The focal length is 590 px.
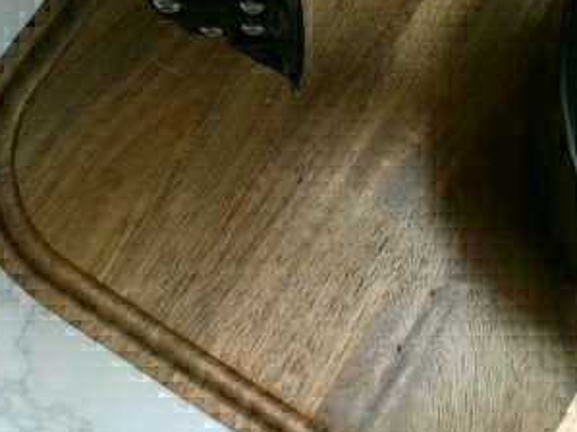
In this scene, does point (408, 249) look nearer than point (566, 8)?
No

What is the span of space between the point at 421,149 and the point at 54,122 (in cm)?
12.5

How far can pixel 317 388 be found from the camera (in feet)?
0.652

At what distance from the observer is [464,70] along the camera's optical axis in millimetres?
212

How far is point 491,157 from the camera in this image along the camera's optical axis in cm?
20.9

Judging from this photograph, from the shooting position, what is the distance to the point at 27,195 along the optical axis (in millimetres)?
200

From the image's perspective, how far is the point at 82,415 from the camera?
0.209 m

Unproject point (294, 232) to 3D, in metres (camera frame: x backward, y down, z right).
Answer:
(-0.203, 0.006, 0.002)

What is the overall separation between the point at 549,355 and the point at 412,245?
0.061 metres

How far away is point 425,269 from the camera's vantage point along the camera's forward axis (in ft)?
0.670

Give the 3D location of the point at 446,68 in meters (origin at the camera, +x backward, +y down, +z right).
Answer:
(-0.212, -0.054, 0.057)

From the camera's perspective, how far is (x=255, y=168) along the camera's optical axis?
205 mm

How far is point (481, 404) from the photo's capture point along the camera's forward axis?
20.0 cm

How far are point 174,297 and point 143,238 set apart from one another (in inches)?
0.88

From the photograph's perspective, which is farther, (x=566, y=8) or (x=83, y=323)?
(x=83, y=323)

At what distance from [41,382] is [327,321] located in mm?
99

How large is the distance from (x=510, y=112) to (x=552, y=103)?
0.222 feet

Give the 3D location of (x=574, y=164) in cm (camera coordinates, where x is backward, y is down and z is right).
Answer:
(-13.9, -1.2, 6.8)

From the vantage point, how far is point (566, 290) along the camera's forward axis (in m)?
0.205

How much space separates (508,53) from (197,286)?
13.9 cm
